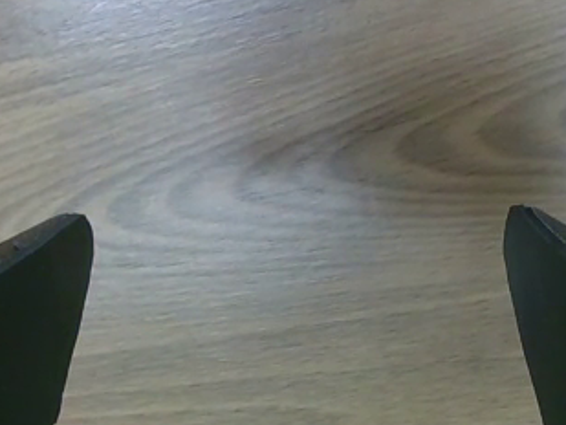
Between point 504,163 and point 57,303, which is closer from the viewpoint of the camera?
point 57,303

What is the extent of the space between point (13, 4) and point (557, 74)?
0.476 ft

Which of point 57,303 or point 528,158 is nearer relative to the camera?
point 57,303

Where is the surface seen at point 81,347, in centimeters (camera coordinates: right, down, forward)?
(-6.2, 4.1, 23.2)

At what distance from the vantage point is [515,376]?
20.3 cm

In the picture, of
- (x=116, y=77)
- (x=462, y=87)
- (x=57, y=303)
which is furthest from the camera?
(x=116, y=77)

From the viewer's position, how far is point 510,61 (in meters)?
0.173

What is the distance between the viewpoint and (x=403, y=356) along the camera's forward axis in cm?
20.8

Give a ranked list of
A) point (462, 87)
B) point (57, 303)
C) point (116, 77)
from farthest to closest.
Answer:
1. point (116, 77)
2. point (462, 87)
3. point (57, 303)

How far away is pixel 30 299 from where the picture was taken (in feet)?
0.403

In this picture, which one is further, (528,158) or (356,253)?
(356,253)

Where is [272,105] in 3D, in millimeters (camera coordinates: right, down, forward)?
(-3, -29, 191)

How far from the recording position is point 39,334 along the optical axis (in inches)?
5.02

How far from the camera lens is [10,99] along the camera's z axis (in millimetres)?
208

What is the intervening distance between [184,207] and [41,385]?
0.086 m

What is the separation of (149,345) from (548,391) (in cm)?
13.2

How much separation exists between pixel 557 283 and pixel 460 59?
0.247 feet

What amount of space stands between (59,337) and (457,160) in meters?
0.104

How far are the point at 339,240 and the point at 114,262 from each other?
0.068m

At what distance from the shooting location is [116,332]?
0.228 m

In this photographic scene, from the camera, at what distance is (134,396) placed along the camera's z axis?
0.770ft

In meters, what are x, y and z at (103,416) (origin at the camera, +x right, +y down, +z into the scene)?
(-0.057, 0.064, 0.240)

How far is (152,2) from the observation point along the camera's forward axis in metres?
0.188
